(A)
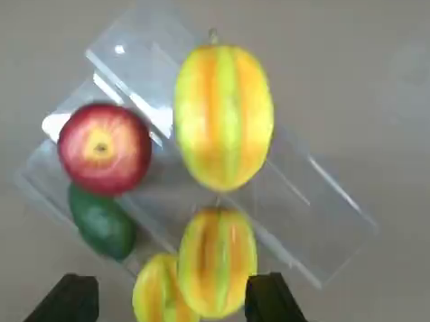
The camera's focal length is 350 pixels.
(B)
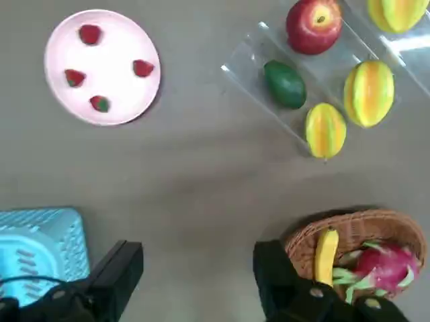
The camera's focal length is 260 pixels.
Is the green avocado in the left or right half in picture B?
Right.
